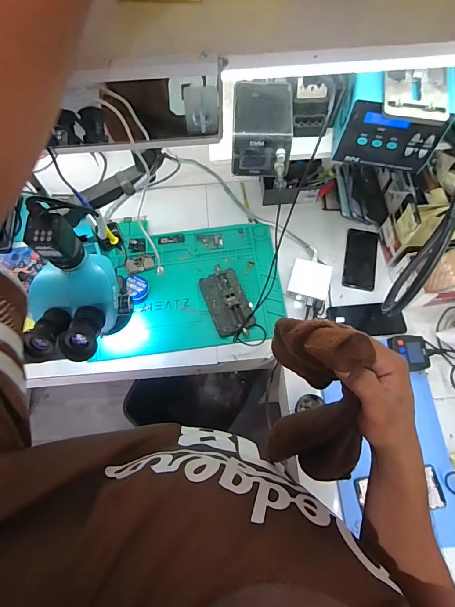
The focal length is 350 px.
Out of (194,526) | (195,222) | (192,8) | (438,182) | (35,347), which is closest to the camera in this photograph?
(194,526)

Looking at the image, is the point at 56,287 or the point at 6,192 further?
the point at 56,287

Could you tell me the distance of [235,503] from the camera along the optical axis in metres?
0.26

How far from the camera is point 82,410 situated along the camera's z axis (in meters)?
1.43

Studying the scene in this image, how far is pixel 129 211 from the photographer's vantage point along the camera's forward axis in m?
0.90

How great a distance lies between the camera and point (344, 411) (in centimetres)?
32.6

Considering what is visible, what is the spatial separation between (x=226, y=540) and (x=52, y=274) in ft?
1.43

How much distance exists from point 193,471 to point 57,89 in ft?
1.00

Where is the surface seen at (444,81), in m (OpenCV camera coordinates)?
(0.305, -0.312, 0.492)

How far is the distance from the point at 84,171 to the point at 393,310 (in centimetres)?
70.9

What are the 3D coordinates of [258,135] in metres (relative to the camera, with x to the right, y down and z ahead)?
(0.046, -0.251, 0.523)

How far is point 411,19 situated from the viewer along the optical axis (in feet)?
1.33

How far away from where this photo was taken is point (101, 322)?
1.722 feet

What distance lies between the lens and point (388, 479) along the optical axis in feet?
1.14

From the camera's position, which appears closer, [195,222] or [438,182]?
[438,182]

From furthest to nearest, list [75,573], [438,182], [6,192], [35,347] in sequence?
[438,182] → [35,347] → [6,192] → [75,573]

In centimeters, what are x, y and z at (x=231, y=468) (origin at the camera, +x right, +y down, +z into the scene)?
(0.3, 14.5, 30.7)

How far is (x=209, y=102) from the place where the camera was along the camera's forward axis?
1.267ft

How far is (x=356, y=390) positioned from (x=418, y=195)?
0.64m

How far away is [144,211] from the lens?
35.26 inches

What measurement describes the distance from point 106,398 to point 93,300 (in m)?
1.03

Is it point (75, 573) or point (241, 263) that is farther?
point (241, 263)

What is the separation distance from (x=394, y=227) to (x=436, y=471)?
500mm
